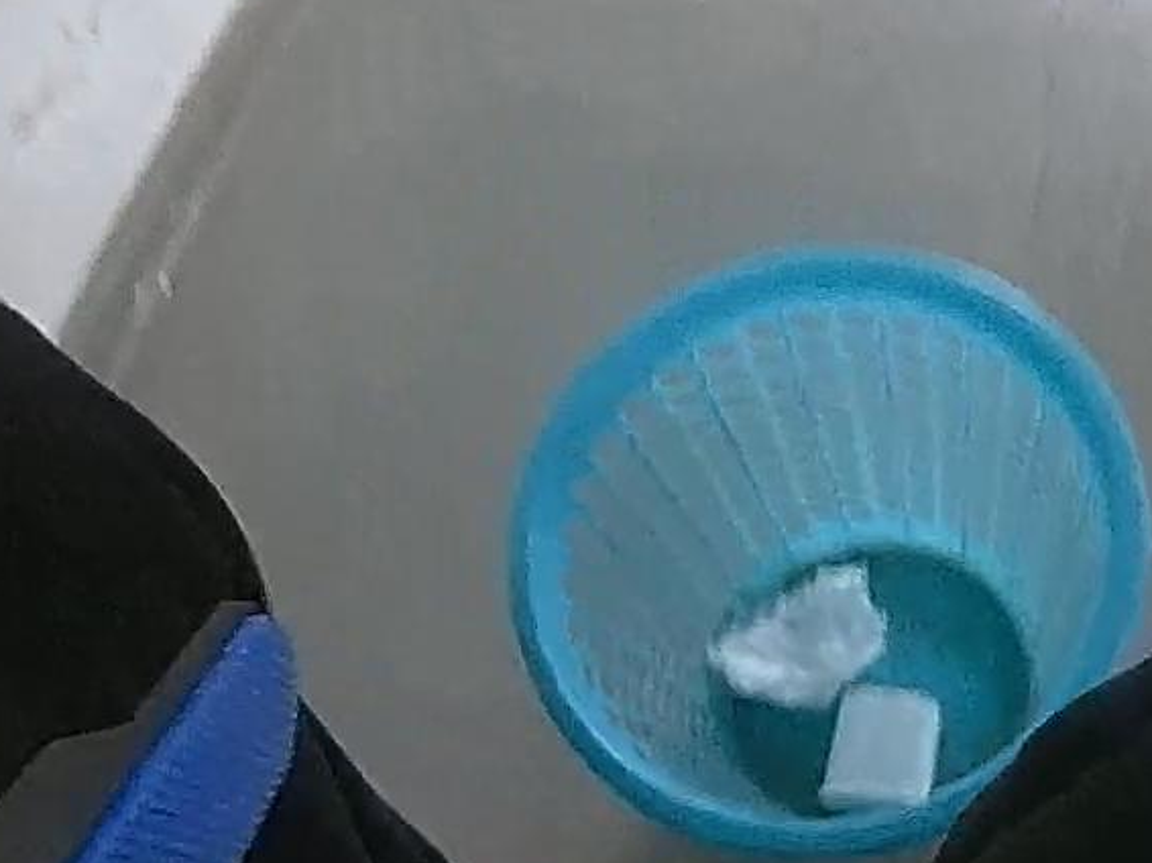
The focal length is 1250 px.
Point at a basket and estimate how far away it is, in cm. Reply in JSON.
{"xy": [804, 410], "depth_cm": 62.4}
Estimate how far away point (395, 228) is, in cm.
93.8
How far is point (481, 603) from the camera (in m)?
0.751
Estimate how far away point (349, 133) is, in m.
1.008
